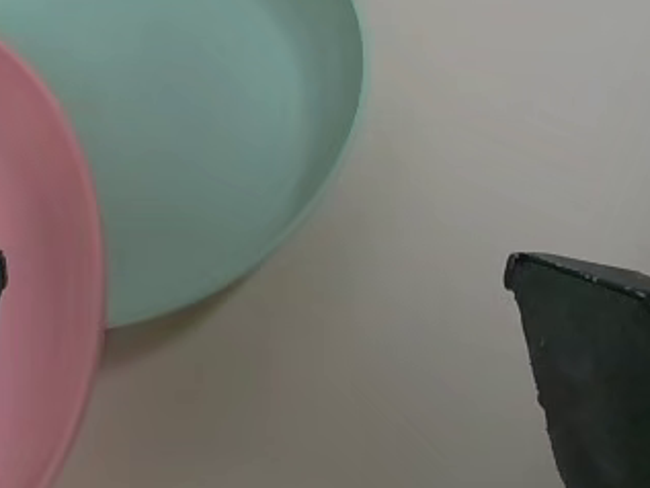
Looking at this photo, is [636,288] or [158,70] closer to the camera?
[636,288]

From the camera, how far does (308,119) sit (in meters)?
0.249

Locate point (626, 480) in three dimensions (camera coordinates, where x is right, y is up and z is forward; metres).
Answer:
(0.029, -0.023, 0.085)

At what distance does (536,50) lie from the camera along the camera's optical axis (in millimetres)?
258

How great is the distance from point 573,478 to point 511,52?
18.6 centimetres

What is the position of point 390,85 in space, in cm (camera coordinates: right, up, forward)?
(1.9, 4.9, 25.4)

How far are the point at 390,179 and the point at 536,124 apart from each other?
4.6cm

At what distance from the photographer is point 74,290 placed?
7.48 inches

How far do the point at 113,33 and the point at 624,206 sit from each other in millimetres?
167

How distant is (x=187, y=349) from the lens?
0.723ft

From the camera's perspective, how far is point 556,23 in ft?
0.858

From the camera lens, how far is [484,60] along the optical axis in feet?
0.842

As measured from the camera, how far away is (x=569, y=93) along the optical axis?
9.90 inches

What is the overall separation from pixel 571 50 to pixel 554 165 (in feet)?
0.134

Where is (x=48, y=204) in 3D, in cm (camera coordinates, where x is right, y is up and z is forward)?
(-7.3, 1.0, 20.4)

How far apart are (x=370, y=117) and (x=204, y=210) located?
0.190 feet

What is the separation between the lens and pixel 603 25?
26.1 centimetres

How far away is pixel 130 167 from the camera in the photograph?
0.802 feet

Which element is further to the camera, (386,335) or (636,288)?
(386,335)

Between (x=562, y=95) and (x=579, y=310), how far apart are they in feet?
0.555
